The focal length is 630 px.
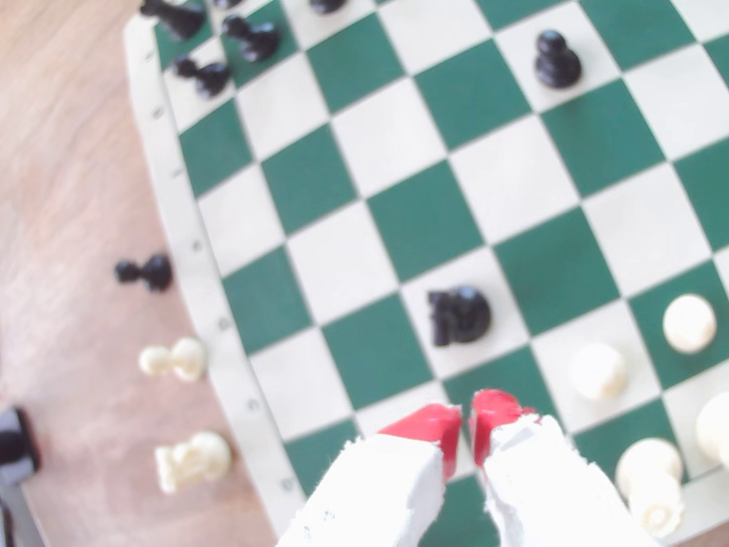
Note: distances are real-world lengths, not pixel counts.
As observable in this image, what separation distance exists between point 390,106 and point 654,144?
10.3 centimetres

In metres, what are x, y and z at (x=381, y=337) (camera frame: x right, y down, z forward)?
(0.006, 0.024, 0.236)

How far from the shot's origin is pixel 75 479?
1.002ft

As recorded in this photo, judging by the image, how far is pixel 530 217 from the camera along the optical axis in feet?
0.711

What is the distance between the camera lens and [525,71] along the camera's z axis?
22.0 centimetres

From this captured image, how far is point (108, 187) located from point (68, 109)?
0.073 metres

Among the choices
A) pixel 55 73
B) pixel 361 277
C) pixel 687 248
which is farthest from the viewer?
pixel 55 73

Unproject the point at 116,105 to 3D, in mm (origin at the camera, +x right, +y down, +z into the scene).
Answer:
(-137, -92, 302)

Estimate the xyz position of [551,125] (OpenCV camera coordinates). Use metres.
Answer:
(0.067, -0.054, 0.215)

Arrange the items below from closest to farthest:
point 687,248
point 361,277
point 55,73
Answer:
point 687,248, point 361,277, point 55,73

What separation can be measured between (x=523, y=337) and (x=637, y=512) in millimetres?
81

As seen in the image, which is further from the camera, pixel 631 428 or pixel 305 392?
pixel 305 392

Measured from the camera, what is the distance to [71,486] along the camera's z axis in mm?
307

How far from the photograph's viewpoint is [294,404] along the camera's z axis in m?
0.249

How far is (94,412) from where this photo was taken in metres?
0.297

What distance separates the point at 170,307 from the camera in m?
0.277

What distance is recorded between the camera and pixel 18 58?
356 millimetres

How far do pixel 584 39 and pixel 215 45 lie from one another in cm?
17.0

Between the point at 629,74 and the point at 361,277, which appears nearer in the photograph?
the point at 629,74

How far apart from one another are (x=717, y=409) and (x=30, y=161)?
38.7 cm

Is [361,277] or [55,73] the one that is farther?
[55,73]

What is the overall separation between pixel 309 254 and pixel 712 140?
0.162 meters

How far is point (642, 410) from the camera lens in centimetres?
19.7
